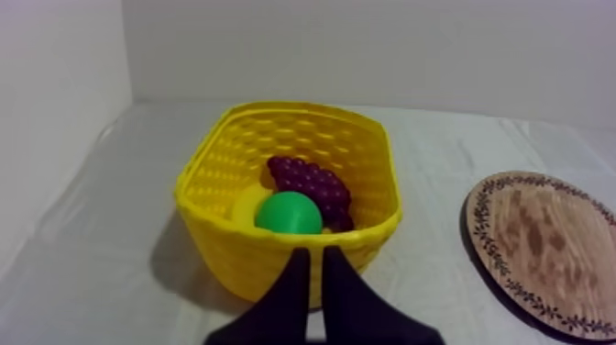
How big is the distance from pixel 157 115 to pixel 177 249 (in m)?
0.399

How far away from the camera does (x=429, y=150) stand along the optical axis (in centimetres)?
59.1

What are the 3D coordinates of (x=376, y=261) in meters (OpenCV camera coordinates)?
(0.077, 0.097, 0.388)

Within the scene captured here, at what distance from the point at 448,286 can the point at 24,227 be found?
21.55 inches

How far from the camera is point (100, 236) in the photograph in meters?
0.392

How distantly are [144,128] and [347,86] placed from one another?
1.367ft

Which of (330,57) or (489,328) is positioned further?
(330,57)

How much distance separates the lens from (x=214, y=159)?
0.368 m

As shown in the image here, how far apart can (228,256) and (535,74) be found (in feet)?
2.558

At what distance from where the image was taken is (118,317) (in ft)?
0.980

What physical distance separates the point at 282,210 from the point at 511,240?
0.302 m

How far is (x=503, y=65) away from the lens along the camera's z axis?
0.674 metres

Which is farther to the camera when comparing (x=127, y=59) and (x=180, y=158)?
(x=127, y=59)

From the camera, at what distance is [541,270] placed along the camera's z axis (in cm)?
36.6

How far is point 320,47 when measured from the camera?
0.670 m

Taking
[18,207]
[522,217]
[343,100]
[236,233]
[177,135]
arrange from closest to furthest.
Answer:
[236,233]
[18,207]
[522,217]
[177,135]
[343,100]

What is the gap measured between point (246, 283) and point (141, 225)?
7.69 inches

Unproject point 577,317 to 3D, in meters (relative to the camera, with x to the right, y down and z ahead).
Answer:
(0.309, 0.161, 0.295)

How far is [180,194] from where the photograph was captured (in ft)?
0.941

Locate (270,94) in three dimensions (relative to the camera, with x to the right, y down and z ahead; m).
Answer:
(-0.077, -0.169, 0.727)

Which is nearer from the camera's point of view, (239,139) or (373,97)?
(239,139)

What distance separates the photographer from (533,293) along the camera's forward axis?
1.085ft

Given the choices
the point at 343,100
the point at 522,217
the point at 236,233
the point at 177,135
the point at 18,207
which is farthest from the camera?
the point at 343,100
